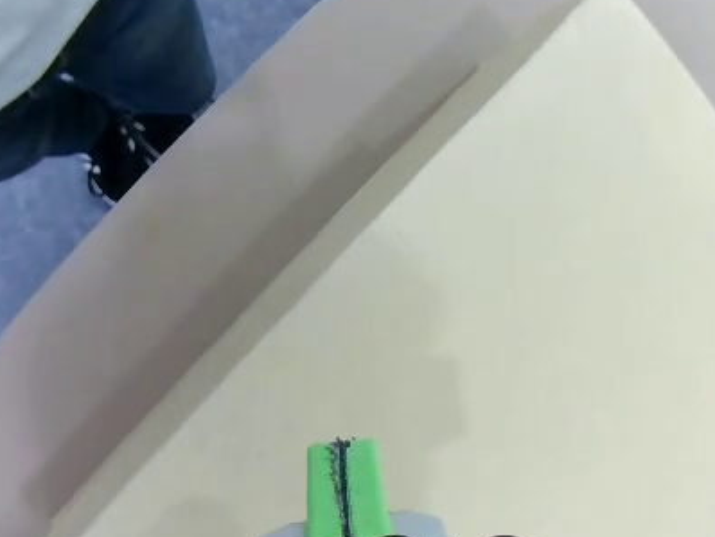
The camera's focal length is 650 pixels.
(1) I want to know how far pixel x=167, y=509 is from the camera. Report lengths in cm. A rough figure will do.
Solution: 18 centimetres
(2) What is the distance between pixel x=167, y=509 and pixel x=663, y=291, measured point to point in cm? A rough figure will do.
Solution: 18 centimetres
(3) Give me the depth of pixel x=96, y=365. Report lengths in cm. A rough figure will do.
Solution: 28 centimetres
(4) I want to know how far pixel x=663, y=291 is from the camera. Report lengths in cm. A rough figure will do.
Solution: 22 centimetres
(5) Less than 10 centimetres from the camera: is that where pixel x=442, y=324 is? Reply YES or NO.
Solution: NO
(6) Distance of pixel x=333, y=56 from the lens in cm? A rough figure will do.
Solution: 30 centimetres
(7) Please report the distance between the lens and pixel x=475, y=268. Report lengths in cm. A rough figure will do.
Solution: 20 centimetres
